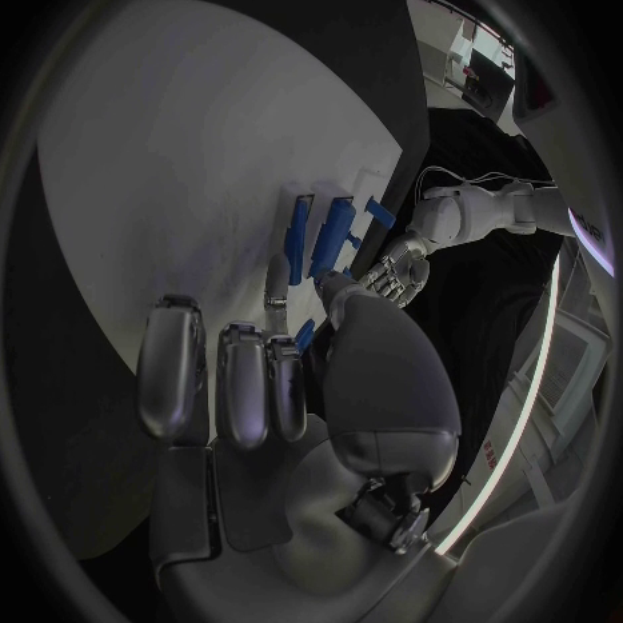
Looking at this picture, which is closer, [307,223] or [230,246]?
[230,246]

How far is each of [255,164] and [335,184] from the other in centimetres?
9.2

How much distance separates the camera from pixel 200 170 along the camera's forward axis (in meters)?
0.056

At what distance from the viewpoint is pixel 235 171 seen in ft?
0.229

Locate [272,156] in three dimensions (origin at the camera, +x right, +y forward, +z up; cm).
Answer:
(-2.0, 8.2, 6.7)

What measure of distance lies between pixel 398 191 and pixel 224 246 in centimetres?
46.9

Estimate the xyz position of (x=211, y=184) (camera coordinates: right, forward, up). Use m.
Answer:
(-0.044, 0.064, 0.045)

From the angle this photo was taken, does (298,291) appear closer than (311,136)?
No

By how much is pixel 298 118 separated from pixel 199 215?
0.068 m

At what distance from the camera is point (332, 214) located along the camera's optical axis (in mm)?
130

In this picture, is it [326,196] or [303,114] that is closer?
[303,114]

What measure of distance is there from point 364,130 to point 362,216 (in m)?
0.122

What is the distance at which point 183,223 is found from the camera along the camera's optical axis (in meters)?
0.063

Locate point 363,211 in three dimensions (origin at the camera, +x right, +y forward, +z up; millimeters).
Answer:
(75, 236, 115)

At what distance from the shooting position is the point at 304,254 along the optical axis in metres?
0.145

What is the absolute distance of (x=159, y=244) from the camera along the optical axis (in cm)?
5.7

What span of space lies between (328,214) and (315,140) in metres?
0.046

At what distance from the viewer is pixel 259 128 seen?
6.6 cm

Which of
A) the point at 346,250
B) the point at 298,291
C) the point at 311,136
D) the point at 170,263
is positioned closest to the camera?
the point at 170,263

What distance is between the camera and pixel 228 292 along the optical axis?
0.375 ft

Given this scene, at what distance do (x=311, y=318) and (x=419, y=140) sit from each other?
42.4 cm

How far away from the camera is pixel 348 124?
111mm

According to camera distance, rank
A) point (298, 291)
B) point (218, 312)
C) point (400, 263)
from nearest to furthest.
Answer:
point (218, 312) < point (298, 291) < point (400, 263)
